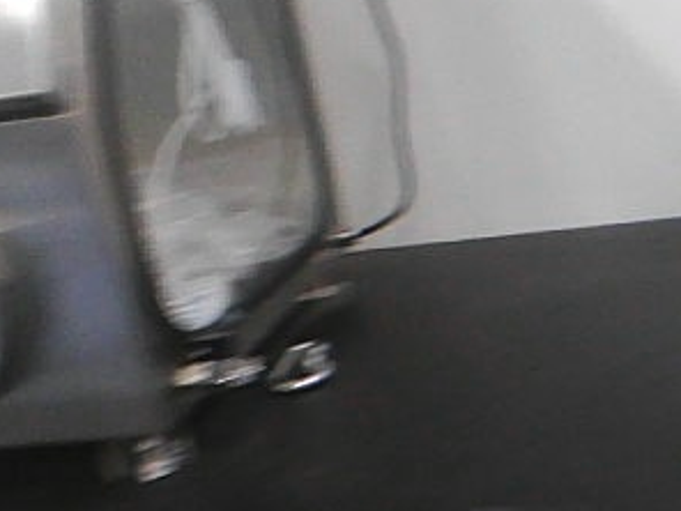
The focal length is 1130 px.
Q: Checking: how far is the spot at (58,272) from my camera right now?
1: 1365 mm
2: 683 mm
A: 2
Q: Where along the depth axis is the spot at (208,261), counting from the camera?
1: 2145 mm
2: 3405 mm
3: 851 mm
4: 1351 mm
A: 3
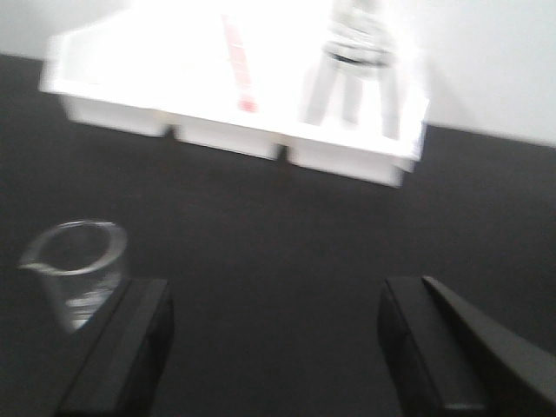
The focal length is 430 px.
Q: Checking: how far is the spot at (330,92) from my camera right now?
1: 656 mm
2: 365 mm
A: 1
Q: Where along the depth axis is the spot at (216,265), counting from the camera?
1: 196 mm
2: 95 mm
3: 831 mm
4: 403 mm
A: 4
